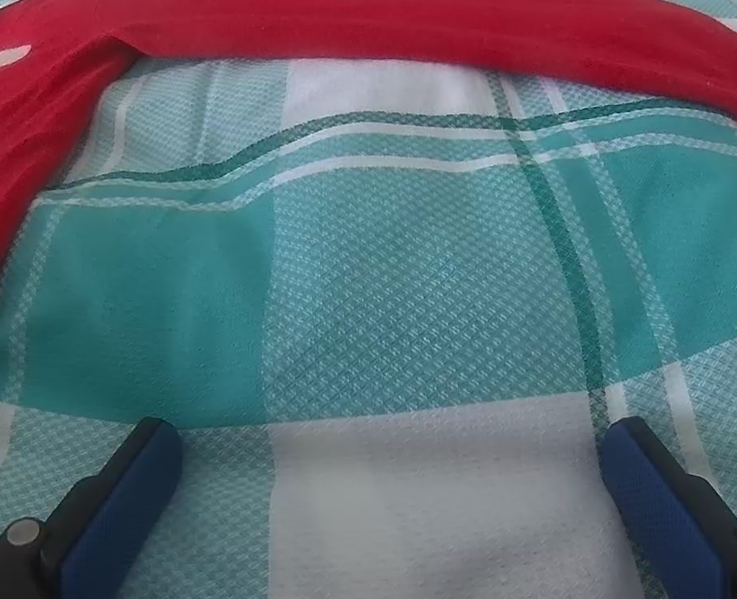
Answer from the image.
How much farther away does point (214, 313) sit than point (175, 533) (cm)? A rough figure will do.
3 cm.
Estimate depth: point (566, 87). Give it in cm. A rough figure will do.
16 cm.
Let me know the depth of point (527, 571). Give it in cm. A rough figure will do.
8 cm.
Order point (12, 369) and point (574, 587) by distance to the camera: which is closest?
Point (574, 587).
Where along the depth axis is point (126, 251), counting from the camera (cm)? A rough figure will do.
12 cm.
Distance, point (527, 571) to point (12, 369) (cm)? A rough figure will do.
12 cm.
